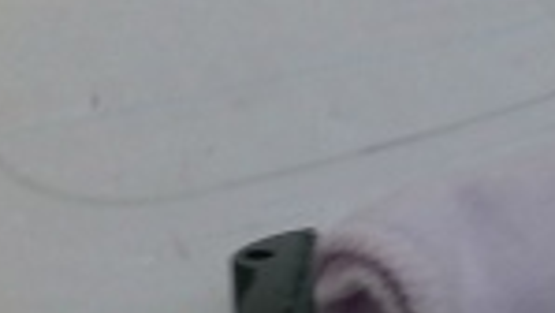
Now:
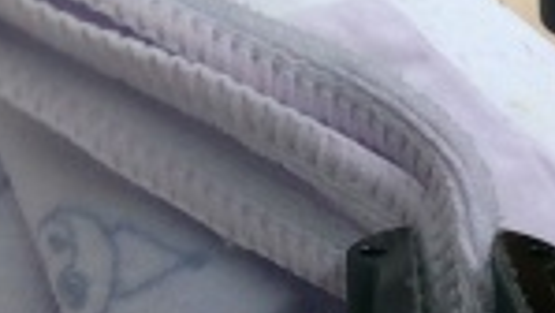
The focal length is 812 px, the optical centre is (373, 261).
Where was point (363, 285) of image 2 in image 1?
on the gripper
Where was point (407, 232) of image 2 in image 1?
on the gripper
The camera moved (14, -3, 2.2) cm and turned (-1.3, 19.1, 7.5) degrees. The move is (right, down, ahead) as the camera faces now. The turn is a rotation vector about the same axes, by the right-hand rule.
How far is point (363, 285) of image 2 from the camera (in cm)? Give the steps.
In image 1: it moves with the camera, so can't triangulate
Estimated depth ~ 9.0 cm
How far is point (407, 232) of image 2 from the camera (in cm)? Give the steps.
In image 1: it moves with the camera, so can't triangulate
Estimated depth ~ 9.6 cm
